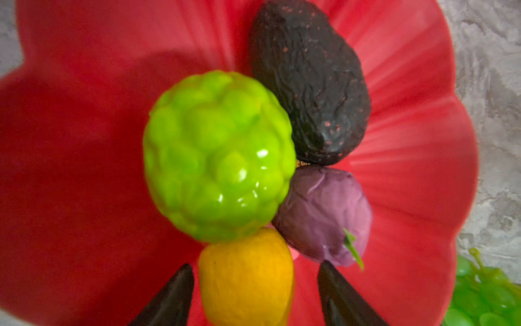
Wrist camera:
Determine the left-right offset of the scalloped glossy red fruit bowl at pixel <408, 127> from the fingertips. 11.3 cm right
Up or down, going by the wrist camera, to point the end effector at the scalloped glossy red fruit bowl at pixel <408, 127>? up
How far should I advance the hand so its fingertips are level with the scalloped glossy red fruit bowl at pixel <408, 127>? roughly 6.8 cm
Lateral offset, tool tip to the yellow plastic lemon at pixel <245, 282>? 0.4 cm left
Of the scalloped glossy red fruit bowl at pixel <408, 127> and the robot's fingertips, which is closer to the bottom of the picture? the robot's fingertips
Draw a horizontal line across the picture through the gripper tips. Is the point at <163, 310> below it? yes
